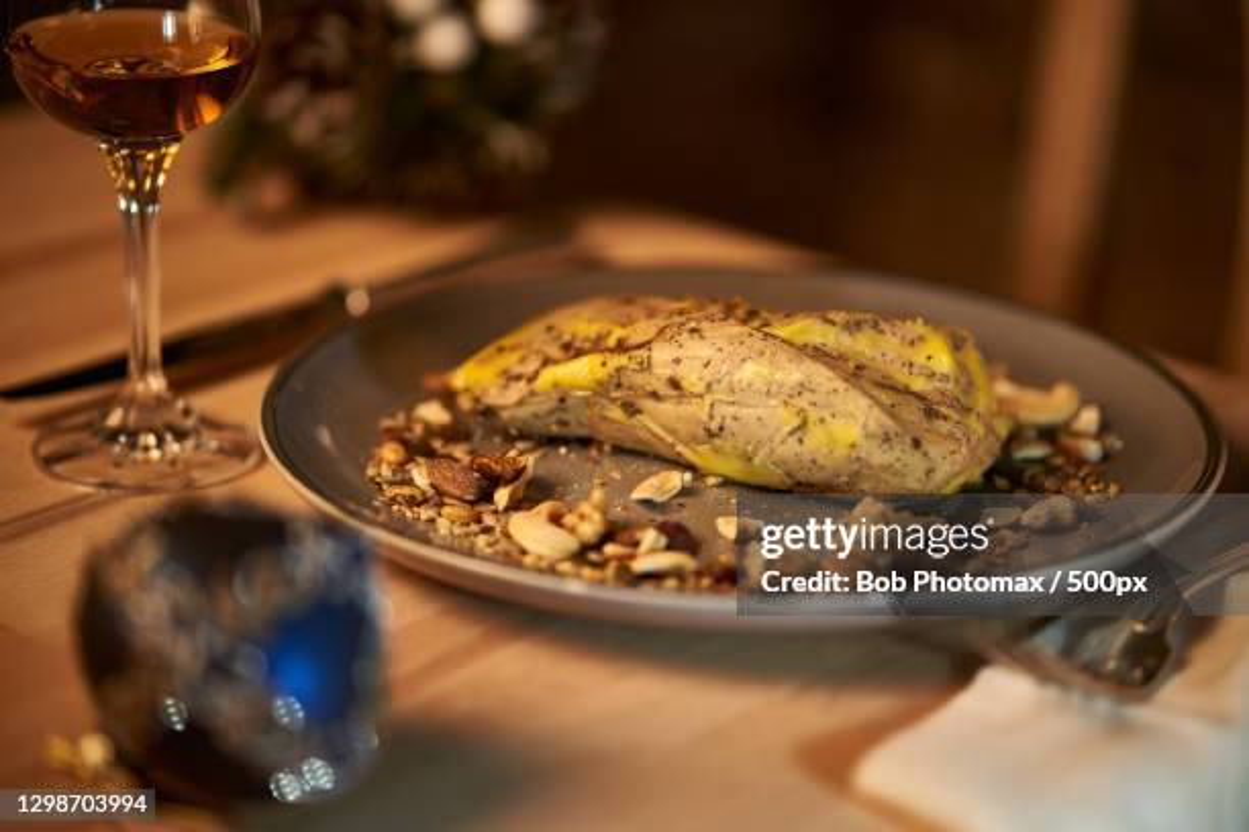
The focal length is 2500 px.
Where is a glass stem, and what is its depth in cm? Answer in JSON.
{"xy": [141, 257], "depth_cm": 70.4}
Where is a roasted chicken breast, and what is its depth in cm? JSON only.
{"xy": [750, 392], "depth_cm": 66.2}
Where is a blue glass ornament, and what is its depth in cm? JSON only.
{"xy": [235, 653], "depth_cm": 53.4}
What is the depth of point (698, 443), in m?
0.668
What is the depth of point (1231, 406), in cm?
77.4
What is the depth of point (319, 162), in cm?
94.5
